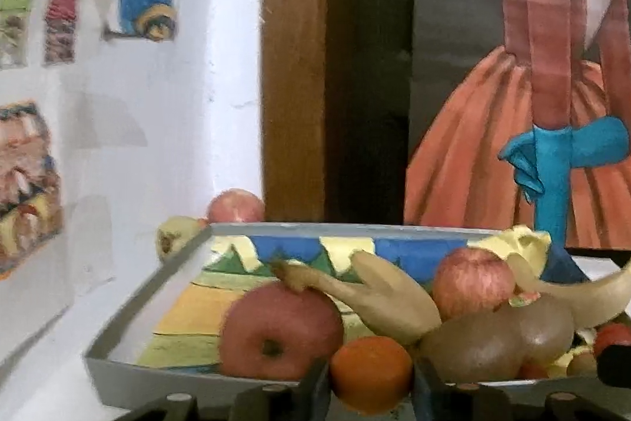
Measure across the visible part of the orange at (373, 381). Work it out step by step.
Physical size ≈ 2.7 cm
Opposite edges: (365, 336), (380, 413)
Size in pixels = √((380 - 365)² + (413 - 336)²) = 78 px
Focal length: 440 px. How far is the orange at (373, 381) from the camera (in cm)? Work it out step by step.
Depth = focal length · physical size / size in pixels = 440 · 2.7 / 78 = 15.2 cm
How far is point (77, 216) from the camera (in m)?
0.279
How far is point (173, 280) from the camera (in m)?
0.354
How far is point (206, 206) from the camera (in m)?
0.515
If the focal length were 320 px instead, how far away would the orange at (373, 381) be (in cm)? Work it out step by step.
Depth = focal length · physical size / size in pixels = 320 · 2.7 / 78 = 11.1 cm
